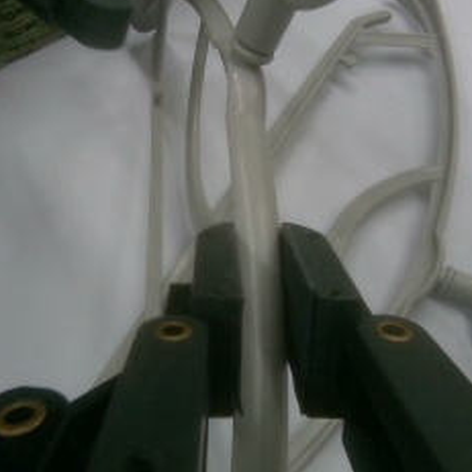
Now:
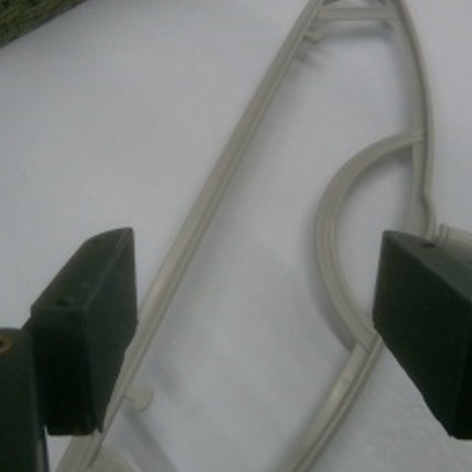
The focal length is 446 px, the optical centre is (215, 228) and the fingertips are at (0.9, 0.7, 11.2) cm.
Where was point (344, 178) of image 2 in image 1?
[360, 205]
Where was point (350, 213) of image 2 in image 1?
[361, 241]
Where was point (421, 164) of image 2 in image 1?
[438, 202]
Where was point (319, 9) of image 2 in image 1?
[358, 32]
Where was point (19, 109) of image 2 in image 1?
[58, 105]
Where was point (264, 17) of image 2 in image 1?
[303, 35]
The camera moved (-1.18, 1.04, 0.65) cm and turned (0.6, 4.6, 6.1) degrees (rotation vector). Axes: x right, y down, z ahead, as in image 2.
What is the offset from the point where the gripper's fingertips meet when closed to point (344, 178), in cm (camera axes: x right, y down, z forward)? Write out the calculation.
In image 1: (360, 205)
Lens distortion: small
Without the rotation = (360, 205) rotated by (-0.6, -4.6, -6.1) degrees = (318, 197)
Disparity in x = 318 − 344 = -26 px
Pixels from centre = 318 − 215 = 103 px
Depth = (focal length × move right − pixels from centre × move ahead) / disparity = (446 × (-1.18) − 103 × 0.65) / (-26) = (-526.28 − 66.95) / (-26) = -593.23 / (-26) = 22.8 cm
Right of the camera = (x − centre x) × depth / focal length = (344 − 215) × 22.8 / 446 = 6.6 cm
Down from the camera = (y − centre y) × depth / focal length = (178 − 228) × 22.8 / 446 = -2.6 cm
Offset = (right, down, depth) − fingertips = (6.6, -2.6, 22.8) − (0.9, 0.7, 11.2) = (5.7, -3.3, 11.6) cm
Is that point where the fingertips would close? no
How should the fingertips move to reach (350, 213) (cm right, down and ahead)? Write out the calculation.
In image 1: (361, 241)
Lens distortion: small
Without the rotation = (361, 241) rotated by (-0.6, -4.6, -6.1) degrees = (323, 232)
Disparity in x = 323 − 350 = -27 px
Pixels from centre = 323 − 215 = 108 px
Depth = (focal length × move right − pixels from centre × move ahead) / disparity = (446 × (-1.18) − 108 × 0.65) / (-27) = (-526.28 − 70.2) / (-27) = -596.48 / (-27) = 22.1 cm
Right of the camera = (x − centre x) × depth / focal length = (350 − 215) × 22.1 / 446 = 6.7 cm
Down from the camera = (y − centre y) × depth / focal length = (213 − 228) × 22.1 / 446 = -0.7 cm
Offset = (right, down, depth) − fingertips = (6.7, -0.7, 22.1) − (0.9, 0.7, 11.2) = (5.8, -1.4, 10.9) cm
Is that point where the fingertips would close? no
